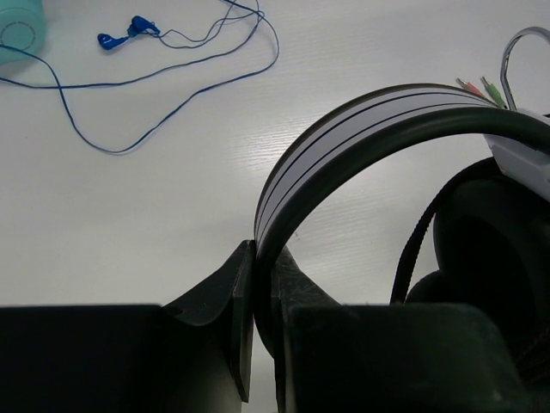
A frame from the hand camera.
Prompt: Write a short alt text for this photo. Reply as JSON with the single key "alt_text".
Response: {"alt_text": "A robot gripper over a white table, at the band of a large headset, with blue earphones lying nearby."}

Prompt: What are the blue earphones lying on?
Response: The blue earphones are lying on a white table.

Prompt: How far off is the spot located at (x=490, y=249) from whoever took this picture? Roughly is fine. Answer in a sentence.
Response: The camera is separated from the spot located at (x=490, y=249) by 16 cm.

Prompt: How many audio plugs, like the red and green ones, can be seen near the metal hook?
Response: Two plugs

